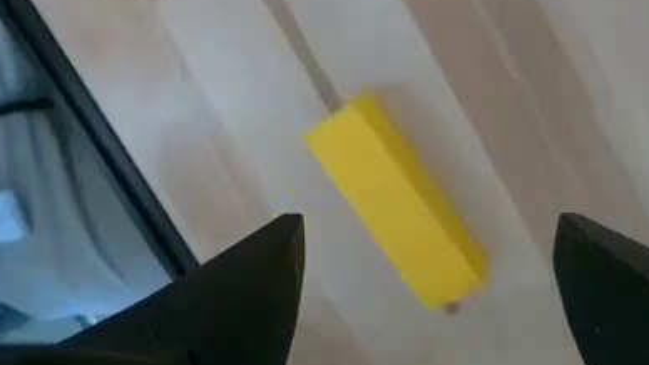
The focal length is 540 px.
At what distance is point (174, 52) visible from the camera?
0.207 meters

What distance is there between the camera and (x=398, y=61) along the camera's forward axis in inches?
6.67

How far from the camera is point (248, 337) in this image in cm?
7.8

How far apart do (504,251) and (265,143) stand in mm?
95

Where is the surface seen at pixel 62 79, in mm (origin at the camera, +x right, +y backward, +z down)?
(-109, -237, -44)

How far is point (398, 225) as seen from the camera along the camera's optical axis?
0.577 feet

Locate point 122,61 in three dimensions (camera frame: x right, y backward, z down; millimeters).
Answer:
(-79, -220, -48)

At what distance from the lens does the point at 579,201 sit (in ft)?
0.530

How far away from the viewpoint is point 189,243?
0.809 ft

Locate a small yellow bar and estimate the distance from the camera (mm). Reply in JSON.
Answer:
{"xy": [395, 225], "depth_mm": 176}

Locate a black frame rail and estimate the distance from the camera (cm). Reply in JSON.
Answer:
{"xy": [77, 96], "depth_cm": 23.7}

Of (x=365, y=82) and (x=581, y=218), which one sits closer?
(x=581, y=218)

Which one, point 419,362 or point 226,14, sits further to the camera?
point 419,362

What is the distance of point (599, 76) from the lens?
0.473 feet

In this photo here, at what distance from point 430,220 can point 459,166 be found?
0.068ft

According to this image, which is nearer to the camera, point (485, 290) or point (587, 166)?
point (587, 166)

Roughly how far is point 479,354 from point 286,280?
0.441ft

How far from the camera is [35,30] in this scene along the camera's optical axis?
0.234m

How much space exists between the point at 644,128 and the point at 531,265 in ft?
0.192
